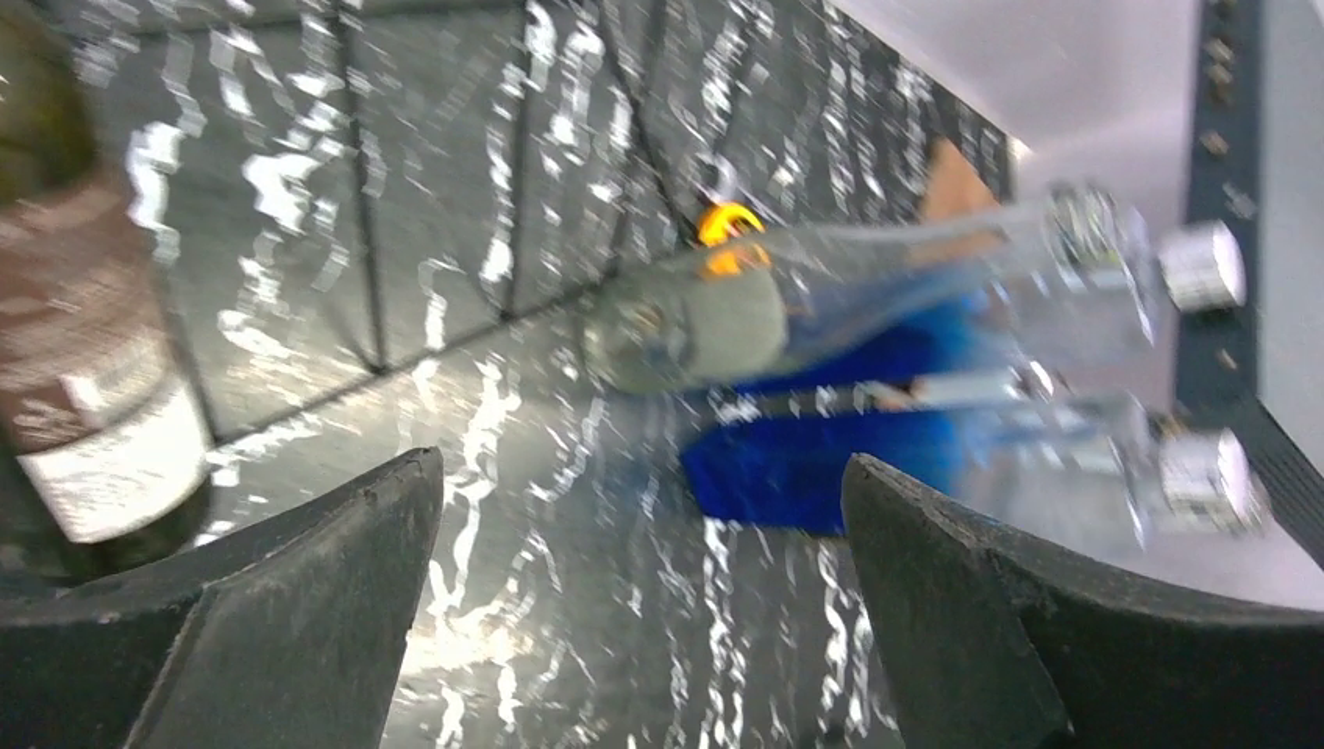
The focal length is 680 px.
To pick up the silver cap located at (1201, 266), how wide is it across? Answer in a sentence.
The width across the silver cap located at (1201, 266) works out to 3.8 centimetres.

Quick one: the silver cap located at (1201, 266) or the wine bottle located at (103, 425), which is farther out from the camera? Answer in a sentence.
Out of the wine bottle located at (103, 425) and the silver cap located at (1201, 266), the one further from the camera is the silver cap.

